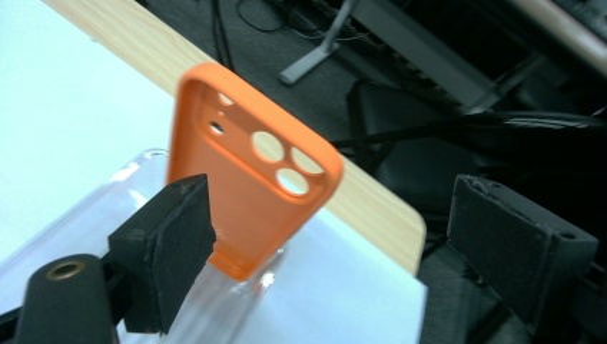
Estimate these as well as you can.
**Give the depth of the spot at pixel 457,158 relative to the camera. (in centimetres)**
82.8 centimetres

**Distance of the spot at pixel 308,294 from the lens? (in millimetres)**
250 millimetres

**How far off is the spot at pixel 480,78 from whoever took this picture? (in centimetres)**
135.1 centimetres

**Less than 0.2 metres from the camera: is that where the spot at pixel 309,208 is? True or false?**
True

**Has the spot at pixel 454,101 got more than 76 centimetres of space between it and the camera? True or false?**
True

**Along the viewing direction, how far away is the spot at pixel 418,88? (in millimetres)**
1765 millimetres

